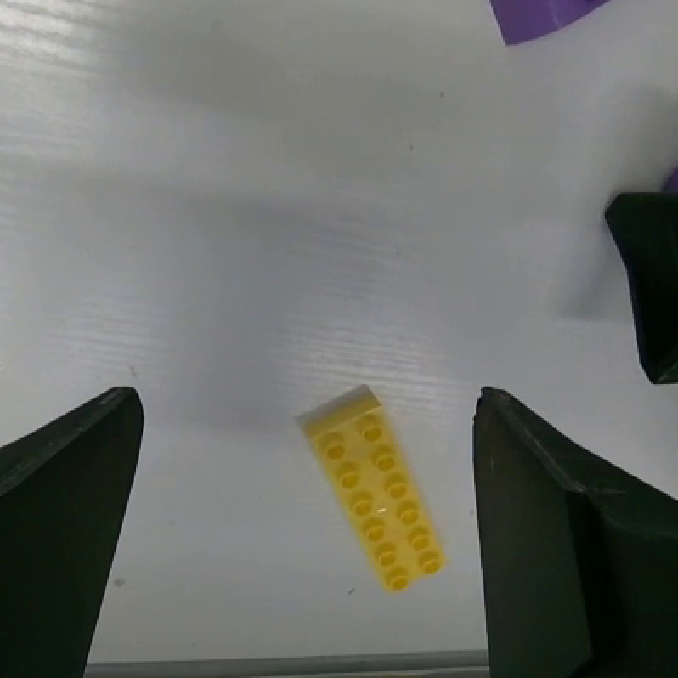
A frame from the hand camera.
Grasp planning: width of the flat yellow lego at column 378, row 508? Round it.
Around 3 cm
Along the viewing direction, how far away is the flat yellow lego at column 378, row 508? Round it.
Around 28 cm
